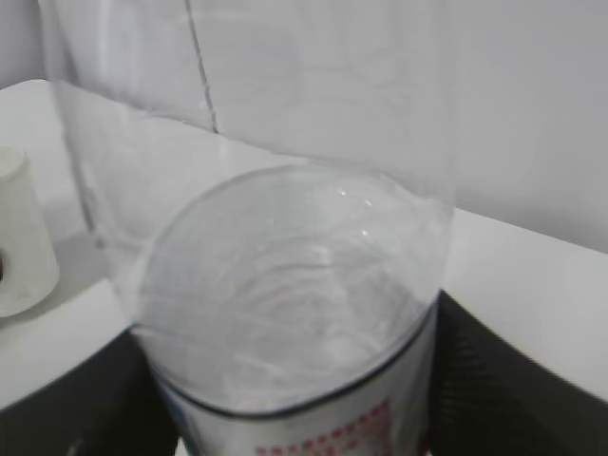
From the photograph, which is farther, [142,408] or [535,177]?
[535,177]

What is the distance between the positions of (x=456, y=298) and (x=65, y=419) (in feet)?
0.814

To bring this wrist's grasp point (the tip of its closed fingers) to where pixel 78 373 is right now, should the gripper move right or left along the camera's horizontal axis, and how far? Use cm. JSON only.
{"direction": "left", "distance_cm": 3.6}

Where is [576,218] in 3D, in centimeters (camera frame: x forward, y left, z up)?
(31.4, -18.0, -0.6)

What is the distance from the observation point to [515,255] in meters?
0.303

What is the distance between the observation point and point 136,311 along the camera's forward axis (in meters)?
0.295

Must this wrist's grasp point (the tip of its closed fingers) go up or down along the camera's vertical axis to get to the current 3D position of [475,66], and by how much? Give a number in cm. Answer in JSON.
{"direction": "up", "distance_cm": 11.9}

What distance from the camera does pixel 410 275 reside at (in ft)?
0.941

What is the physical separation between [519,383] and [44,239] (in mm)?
304

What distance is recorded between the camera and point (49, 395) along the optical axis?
71mm

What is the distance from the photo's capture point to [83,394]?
7.1 cm

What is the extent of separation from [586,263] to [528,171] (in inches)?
2.73

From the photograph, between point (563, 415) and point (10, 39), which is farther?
point (10, 39)

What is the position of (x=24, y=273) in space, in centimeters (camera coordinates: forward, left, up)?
(29.0, 17.4, -3.9)

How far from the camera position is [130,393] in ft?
0.249

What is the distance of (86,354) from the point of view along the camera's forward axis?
0.918 ft

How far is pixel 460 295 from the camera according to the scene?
28.0 centimetres

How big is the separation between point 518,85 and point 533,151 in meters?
0.046

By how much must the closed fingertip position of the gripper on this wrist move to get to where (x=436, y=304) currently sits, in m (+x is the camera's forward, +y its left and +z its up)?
(-0.016, -0.031, 0.004)

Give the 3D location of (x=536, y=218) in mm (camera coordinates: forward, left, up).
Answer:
(331, -162, -5)

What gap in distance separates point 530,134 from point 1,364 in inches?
14.11

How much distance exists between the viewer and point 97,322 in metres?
0.301

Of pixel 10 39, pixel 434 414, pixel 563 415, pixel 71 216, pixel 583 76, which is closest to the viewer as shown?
pixel 563 415

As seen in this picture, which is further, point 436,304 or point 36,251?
point 36,251

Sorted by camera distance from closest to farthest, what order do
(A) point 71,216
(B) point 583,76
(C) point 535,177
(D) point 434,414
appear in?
1. (D) point 434,414
2. (B) point 583,76
3. (C) point 535,177
4. (A) point 71,216

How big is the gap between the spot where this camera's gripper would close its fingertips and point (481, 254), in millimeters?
219

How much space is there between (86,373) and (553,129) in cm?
29.9
